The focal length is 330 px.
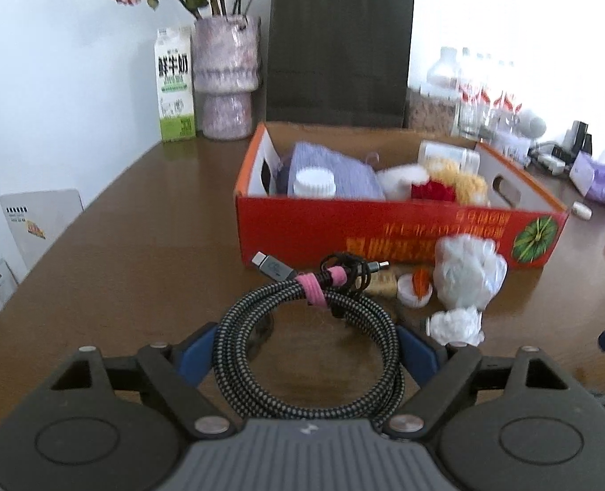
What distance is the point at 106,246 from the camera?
31.3 cm

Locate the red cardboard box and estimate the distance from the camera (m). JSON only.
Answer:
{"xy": [357, 225], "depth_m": 0.261}

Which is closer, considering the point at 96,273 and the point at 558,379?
the point at 558,379

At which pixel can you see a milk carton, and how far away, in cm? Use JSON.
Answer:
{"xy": [174, 87], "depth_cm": 55.7}

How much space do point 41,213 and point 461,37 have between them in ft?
4.16

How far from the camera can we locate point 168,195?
0.41 m

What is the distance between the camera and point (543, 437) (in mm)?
43

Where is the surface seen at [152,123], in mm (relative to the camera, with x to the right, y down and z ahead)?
(-356, -288, 692)

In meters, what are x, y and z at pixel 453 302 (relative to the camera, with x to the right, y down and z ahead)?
(0.115, 0.044, 0.232)

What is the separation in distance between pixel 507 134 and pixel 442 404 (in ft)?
2.24

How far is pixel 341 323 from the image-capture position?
240mm

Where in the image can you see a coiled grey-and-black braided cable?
(268, 293)

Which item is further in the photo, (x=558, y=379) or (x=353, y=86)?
(x=353, y=86)

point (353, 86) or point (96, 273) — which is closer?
point (96, 273)

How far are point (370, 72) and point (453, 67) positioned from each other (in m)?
0.23

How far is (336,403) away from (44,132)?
990 millimetres

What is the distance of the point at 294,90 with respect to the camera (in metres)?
0.56

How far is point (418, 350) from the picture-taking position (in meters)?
0.12

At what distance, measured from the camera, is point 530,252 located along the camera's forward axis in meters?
0.28

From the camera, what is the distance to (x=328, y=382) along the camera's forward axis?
19.9cm
